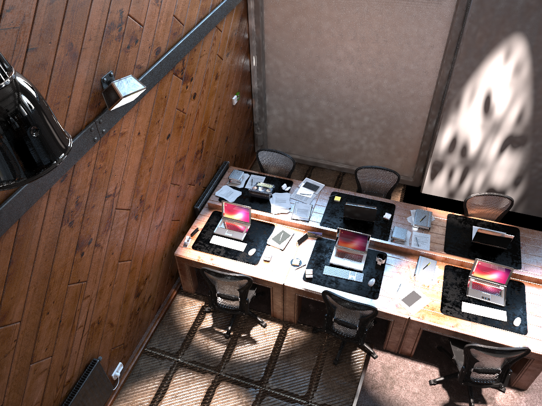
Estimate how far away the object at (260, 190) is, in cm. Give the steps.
Opposite edges: (249, 189), (272, 193)
Physical size ≈ 31.0 cm
Size in pixels = √((272 - 249)² + (193 - 189)²) = 23 px
Focal length ≈ 470 px
Depth = focal length · physical size / size in pixels = 470 · 31.0 / 23 = 633.5 cm
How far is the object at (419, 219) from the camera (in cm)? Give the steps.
Opposite edges: (407, 219), (434, 219)
Physical size ≈ 34.6 cm
Size in pixels = 434 - 407 = 27 px
Depth = focal length · physical size / size in pixels = 470 · 34.6 / 27 = 602.3 cm
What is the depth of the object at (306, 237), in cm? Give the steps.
Opposite edges: (297, 242), (322, 233)
Physical size ≈ 31.7 cm
Size in pixels = √((322 - 297)² + (242 - 233)²) = 27 px
Depth = focal length · physical size / size in pixels = 470 · 31.7 / 27 = 551.8 cm
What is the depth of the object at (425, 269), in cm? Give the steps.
Opposite edges: (428, 258), (420, 284)
Physical size ≈ 31.3 cm
Size in pixels = √((428 - 420)² + (284 - 258)²) = 27 px
Depth = focal length · physical size / size in pixels = 470 · 31.3 / 27 = 544.9 cm
